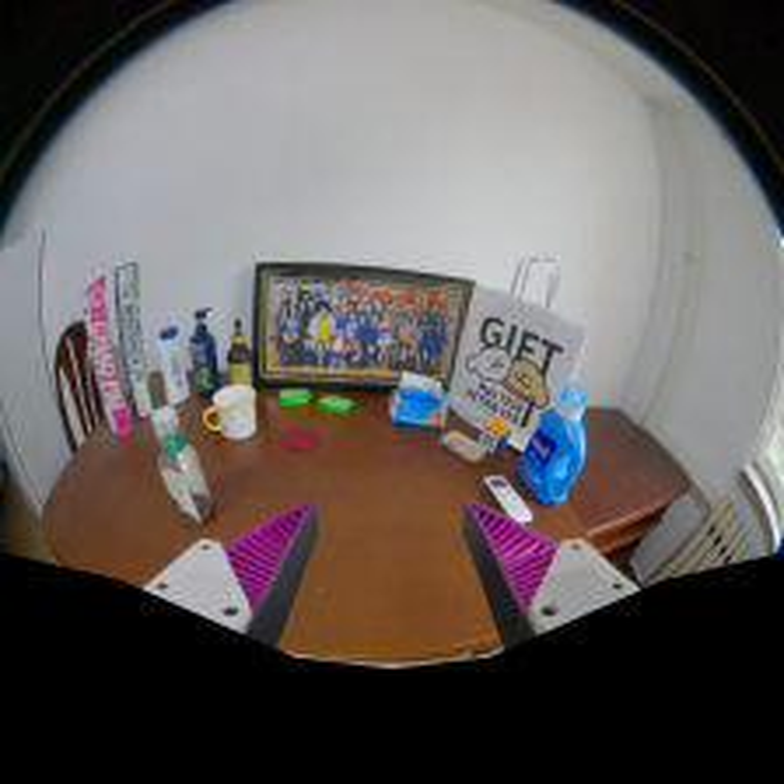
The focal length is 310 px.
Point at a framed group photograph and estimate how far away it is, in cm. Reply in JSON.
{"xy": [358, 327], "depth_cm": 81.2}
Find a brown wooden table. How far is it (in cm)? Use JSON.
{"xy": [369, 491], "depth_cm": 53.9}
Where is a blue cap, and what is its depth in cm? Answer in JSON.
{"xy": [169, 334], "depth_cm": 59.4}
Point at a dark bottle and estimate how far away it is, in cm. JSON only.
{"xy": [201, 351], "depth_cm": 65.2}
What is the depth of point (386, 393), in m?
0.88
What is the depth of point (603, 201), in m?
0.75
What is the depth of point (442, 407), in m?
0.74
